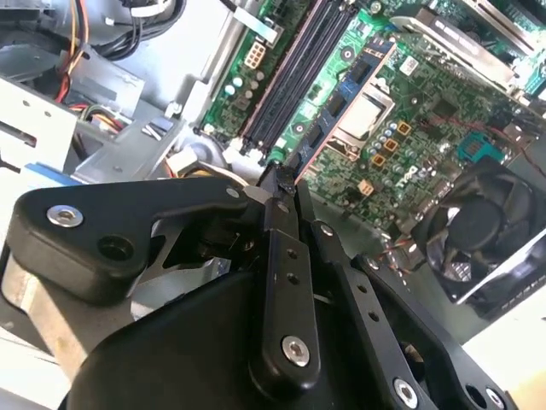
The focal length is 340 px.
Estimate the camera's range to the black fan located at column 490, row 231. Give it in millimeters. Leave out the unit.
240
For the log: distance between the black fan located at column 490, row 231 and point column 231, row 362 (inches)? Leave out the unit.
10
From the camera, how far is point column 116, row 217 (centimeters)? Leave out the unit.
8
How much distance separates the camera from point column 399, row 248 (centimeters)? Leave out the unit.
35
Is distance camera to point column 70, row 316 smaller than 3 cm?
No.
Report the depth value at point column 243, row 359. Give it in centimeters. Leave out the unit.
6
